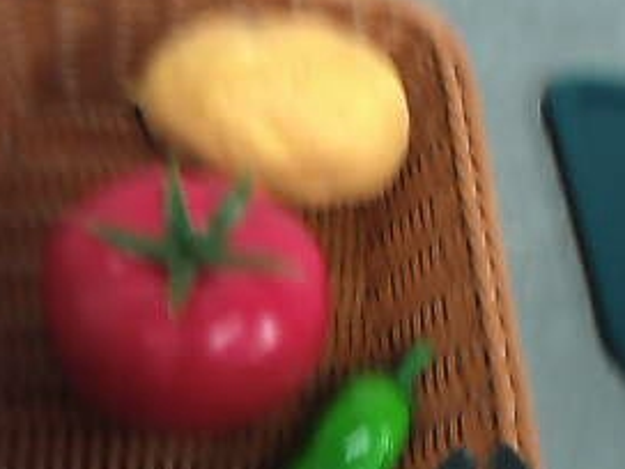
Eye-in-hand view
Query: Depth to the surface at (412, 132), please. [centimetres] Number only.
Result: 40.1
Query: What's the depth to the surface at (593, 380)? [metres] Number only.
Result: 0.408
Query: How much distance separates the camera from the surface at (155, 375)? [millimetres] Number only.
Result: 296
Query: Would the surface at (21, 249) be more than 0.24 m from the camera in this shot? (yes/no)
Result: Yes.
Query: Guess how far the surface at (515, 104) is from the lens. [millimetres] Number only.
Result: 481
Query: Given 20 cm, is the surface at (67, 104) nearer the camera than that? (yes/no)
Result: No.
